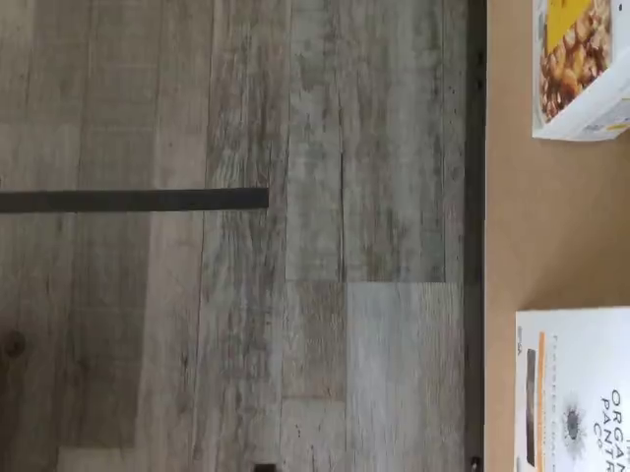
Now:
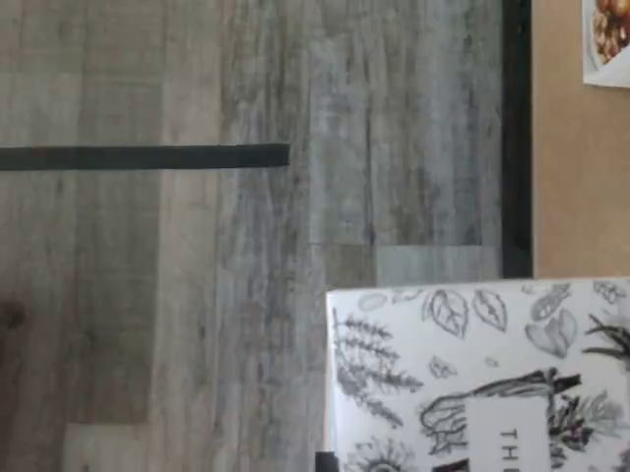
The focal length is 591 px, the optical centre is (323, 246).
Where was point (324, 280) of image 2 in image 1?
[298, 314]
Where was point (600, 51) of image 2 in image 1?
[544, 111]
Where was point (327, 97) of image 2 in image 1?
[304, 145]
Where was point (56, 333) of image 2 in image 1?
[53, 362]
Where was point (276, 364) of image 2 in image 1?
[253, 392]
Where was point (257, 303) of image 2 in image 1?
[236, 335]
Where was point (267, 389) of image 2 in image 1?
[244, 416]
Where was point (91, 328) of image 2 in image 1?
[84, 358]
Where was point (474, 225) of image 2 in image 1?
[438, 263]
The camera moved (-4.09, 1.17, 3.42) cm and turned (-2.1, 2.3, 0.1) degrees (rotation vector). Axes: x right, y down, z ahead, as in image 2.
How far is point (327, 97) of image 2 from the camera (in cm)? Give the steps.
Match in image 1: (304, 145)
Lens distortion: small
With the camera's turn undone = (304, 145) rotated by (2.1, -2.3, -0.1) degrees = (280, 122)
Disparity in x = 280 - 327 = -47 px
Pixels from centre = 280 - 323 = -43 px
Depth = (focal length * move right - pixels from centre * move ahead) / disparity = (591 * (-4.09) - (-43) * 3.42) / (-47) = (-2417.19 - (-147.06)) / (-47) = -2270.13 / (-47) = 48.3 cm
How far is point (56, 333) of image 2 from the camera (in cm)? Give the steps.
Match in image 1: (53, 362)
Lens distortion: small
With the camera's turn undone = (53, 362) rotated by (2.1, -2.3, -0.1) degrees = (26, 342)
Disparity in x = 26 - 56 = -30 px
Pixels from centre = 26 - 323 = -297 px
Depth = (focal length * move right - pixels from centre * move ahead) / disparity = (591 * (-4.09) - (-297) * 3.42) / (-30) = (-2417.19 - (-1015.74)) / (-30) = -1401.45 / (-30) = 46.7 cm
